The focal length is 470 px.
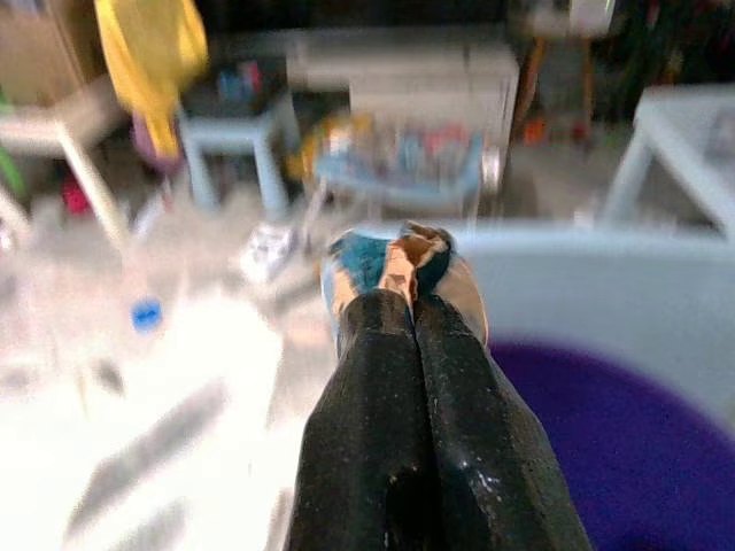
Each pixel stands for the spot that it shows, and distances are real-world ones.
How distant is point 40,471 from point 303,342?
538 millimetres

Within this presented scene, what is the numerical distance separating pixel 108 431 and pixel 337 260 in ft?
3.247

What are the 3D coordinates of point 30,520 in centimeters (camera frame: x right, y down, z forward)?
(-58.8, 42.1, 80.7)

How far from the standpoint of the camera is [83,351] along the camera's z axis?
1.056 m

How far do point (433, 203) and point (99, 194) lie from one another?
3.012 ft

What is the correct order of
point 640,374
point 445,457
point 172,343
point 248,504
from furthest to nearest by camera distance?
point 172,343 → point 248,504 → point 640,374 → point 445,457

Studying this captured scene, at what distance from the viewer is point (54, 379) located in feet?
3.298

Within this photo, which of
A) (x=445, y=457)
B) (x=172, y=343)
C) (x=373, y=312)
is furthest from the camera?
(x=172, y=343)

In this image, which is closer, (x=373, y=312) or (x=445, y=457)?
(x=445, y=457)

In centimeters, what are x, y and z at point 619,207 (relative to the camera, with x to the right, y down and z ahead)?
(52.5, -14.6, 99.5)

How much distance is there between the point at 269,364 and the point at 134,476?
0.316 m

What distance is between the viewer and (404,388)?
0.064 metres

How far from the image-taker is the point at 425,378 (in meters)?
0.068

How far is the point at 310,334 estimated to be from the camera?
3.480 ft

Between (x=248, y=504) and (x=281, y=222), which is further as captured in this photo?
(x=281, y=222)

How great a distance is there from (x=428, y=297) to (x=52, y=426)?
109.4 centimetres

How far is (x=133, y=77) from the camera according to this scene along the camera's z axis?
111.3cm

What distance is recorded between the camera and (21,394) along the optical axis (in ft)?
3.225

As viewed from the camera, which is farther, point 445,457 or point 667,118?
point 667,118

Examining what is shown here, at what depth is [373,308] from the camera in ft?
0.274

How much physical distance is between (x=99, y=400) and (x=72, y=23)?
2.859 feet

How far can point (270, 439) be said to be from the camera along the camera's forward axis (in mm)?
885

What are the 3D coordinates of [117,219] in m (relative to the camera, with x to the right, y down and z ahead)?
(-0.721, -0.158, 1.320)
